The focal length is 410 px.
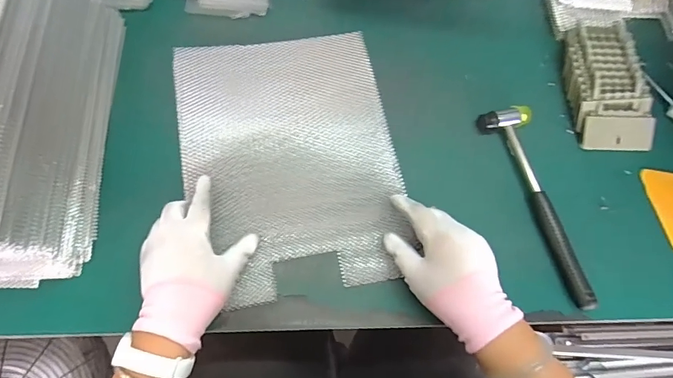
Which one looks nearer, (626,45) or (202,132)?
(202,132)

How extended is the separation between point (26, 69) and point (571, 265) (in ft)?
1.897

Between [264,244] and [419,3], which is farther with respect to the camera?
[419,3]

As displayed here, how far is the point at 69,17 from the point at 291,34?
0.263 metres

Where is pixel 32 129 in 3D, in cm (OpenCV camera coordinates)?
(-27.8, -5.5, 35.9)

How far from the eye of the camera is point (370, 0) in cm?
57.0

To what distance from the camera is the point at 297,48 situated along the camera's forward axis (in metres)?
0.539

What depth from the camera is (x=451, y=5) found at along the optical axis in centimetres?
57.7

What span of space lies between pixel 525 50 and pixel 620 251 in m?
0.280

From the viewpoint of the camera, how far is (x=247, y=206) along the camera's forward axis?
0.464m

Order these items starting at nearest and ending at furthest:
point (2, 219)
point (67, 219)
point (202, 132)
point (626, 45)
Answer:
point (2, 219)
point (67, 219)
point (202, 132)
point (626, 45)

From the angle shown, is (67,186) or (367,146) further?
(367,146)

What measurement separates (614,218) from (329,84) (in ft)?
1.246

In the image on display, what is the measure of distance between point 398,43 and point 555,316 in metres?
0.381

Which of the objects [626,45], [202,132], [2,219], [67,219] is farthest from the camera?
[626,45]

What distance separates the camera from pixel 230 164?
0.473 metres

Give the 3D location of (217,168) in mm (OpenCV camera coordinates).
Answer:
(-139, -24, 466)

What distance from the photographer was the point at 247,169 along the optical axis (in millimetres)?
477

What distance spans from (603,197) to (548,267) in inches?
4.86

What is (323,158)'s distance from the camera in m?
0.494

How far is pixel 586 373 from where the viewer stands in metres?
0.616

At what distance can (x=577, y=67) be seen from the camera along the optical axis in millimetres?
528

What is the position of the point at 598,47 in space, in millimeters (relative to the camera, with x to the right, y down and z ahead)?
(337, -183, 538)
